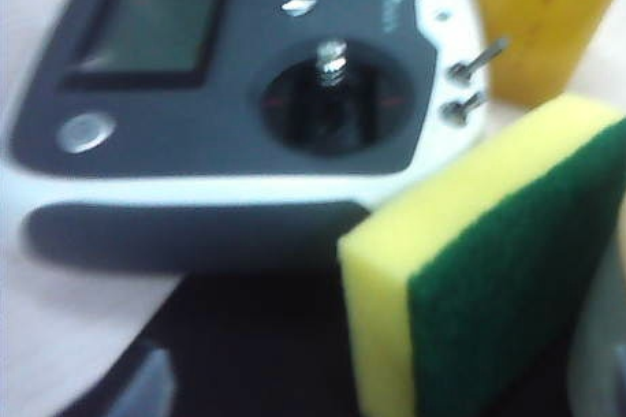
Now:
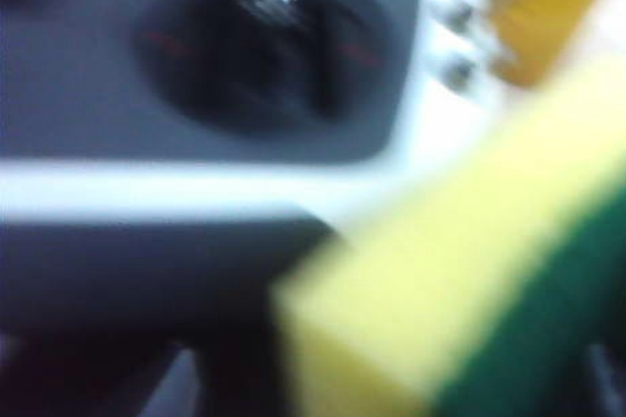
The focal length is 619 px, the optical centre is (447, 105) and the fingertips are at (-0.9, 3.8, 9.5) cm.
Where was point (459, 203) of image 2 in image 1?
[435, 190]
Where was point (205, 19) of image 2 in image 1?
[295, 82]
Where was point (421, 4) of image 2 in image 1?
[436, 68]
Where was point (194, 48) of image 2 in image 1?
[289, 101]
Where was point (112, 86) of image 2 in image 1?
[242, 130]
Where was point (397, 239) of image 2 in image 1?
[397, 210]
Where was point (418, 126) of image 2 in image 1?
[427, 147]
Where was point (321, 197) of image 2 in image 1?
[365, 191]
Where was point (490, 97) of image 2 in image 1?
[477, 125]
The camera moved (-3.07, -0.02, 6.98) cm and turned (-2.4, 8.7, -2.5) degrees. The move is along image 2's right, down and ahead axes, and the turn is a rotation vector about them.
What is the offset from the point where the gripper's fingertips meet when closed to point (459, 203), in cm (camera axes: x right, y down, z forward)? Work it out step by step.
In image 1: (435, 190)
Lens distortion: small
With the camera's turn undone = (435, 190) rotated by (2.4, -8.7, 2.5) degrees = (337, 162)
Parallax in x = 337 - 459 = -122 px
Pixels from centre = 337 - 447 = -110 px
Depth = (focal length × move right - pixels from centre × move ahead) / parallax = (619 × (-3.07) - (-110) × 6.98) / (-122) = (-1900.33 - (-767.8)) / (-122) = -1132.53 / (-122) = 9.3 cm
Right of the camera = (x - centre x) × depth / focal length = (459 - 447) × 9.3 / 619 = 0.2 cm
Down from the camera = (y - centre y) × depth / focal length = (203 - 105) × 9.3 / 619 = 1.5 cm
From the fingertips = (right, down, depth) - fingertips = (0.2, 1.5, 9.3) - (-0.9, 3.8, 9.5) = (1.1, -2.3, -0.2) cm
Between the fingers? no
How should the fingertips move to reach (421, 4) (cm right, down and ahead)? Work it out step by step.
In image 1: (436, 68)
Lens distortion: small
With the camera's turn undone = (436, 68) rotated by (2.4, -8.7, 2.5) degrees = (343, 39)
Parallax in x = 343 - 421 = -78 px
Pixels from centre = 343 - 447 = -104 px
Depth = (focal length × move right - pixels from centre × move ahead) / parallax = (619 × (-3.07) - (-104) × 6.98) / (-78) = (-1900.33 - (-725.92)) / (-78) = -1174.41 / (-78) = 15.1 cm
Right of the camera = (x - centre x) × depth / focal length = (421 - 447) × 15.1 / 619 = -0.6 cm
Down from the camera = (y - centre y) × depth / focal length = (4 - 105) × 15.1 / 619 = -2.5 cm
From the fingertips = (right, down, depth) - fingertips = (-0.6, -2.5, 15.1) - (-0.9, 3.8, 9.5) = (0.3, -6.3, 5.6) cm
Between the fingers? no
